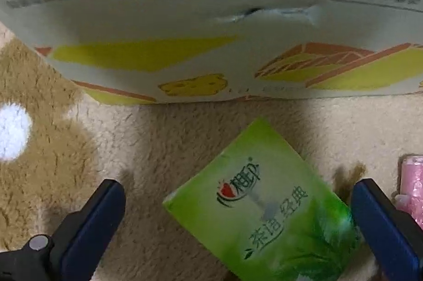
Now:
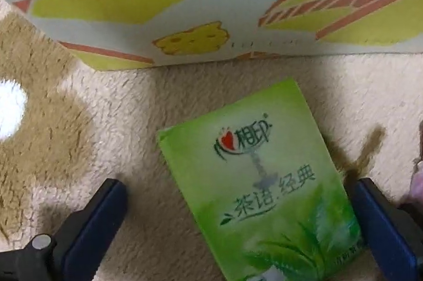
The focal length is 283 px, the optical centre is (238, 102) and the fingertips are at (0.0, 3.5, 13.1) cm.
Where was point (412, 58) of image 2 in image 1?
[395, 99]
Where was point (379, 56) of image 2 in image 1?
[364, 99]
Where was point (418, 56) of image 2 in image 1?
[401, 97]
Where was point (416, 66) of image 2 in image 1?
[399, 106]
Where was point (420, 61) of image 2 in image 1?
[402, 101]
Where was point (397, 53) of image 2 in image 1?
[380, 95]
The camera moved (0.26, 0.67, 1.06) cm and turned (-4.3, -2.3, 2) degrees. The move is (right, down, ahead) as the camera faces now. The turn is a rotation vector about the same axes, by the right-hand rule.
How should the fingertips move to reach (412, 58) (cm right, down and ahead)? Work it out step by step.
Same point in image 1: (395, 99)
Lens distortion: too large to triangulate
Estimated depth ≈ 11.2 cm
Right of the camera ≈ 8.1 cm
Down from the camera ≈ -2.1 cm
From the fingertips = (right, down, depth) - fingertips = (8.1, -2.1, 11.2) - (0.0, 3.5, 13.1) = (8.1, -5.6, -1.9) cm
Is that point where the fingertips would close? no
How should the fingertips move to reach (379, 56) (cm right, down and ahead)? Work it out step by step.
Same point in image 1: (364, 99)
Lens distortion: too large to triangulate
Estimated depth ≈ 11.1 cm
Right of the camera ≈ 6.1 cm
Down from the camera ≈ -2.0 cm
From the fingertips = (right, down, depth) - fingertips = (6.1, -2.0, 11.1) - (0.0, 3.5, 13.1) = (6.1, -5.5, -2.0) cm
Is that point where the fingertips would close? no
